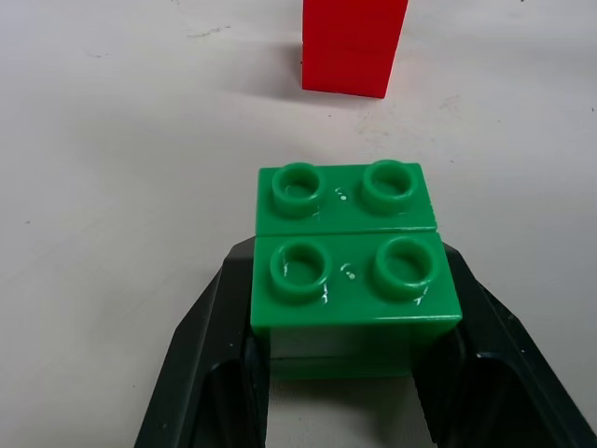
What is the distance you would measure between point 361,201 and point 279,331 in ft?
0.098

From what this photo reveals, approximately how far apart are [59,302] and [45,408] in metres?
0.026

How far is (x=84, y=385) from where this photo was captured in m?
0.088

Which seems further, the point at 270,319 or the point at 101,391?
the point at 101,391

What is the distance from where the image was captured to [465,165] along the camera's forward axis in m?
0.121

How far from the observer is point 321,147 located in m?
0.126

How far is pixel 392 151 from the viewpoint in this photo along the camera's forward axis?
0.125 m

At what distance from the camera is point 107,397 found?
0.283 ft

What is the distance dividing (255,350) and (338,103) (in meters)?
0.100

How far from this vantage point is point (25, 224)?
0.113 meters

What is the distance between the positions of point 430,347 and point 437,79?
0.366 feet

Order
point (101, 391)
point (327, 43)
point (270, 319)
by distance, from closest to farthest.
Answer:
1. point (270, 319)
2. point (101, 391)
3. point (327, 43)

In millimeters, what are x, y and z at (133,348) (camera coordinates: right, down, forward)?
(-41, 31, 92)

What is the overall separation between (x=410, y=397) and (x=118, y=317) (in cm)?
7.5

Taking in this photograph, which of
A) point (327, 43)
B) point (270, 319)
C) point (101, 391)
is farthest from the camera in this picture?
point (327, 43)

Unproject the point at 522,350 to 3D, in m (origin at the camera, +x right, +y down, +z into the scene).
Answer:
(0.038, 0.021, 0.062)

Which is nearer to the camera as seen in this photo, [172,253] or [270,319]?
[270,319]

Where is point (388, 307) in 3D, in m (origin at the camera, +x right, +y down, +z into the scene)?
(0.015, 0.014, 0.062)

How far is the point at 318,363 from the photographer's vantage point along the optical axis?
7.7cm

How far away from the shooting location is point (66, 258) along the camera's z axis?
0.348 feet

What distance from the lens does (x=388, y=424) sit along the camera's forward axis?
3.05 inches

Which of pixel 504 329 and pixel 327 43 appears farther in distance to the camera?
pixel 327 43
